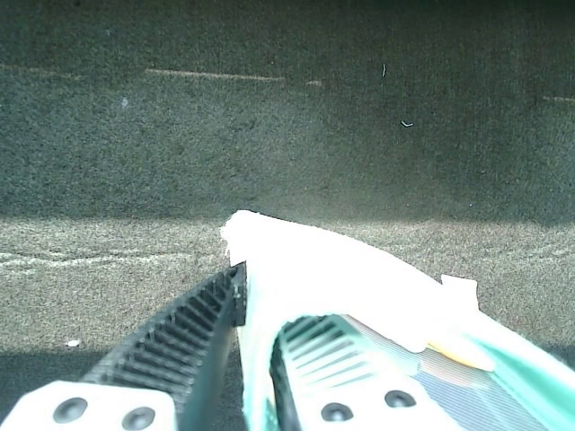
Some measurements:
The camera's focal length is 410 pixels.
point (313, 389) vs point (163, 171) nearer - point (313, 389)
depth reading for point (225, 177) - 227 millimeters
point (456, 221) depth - 246 millimeters
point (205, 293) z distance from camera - 119 millimeters
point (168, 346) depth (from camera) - 93 millimeters
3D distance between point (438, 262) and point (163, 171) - 171 millimeters
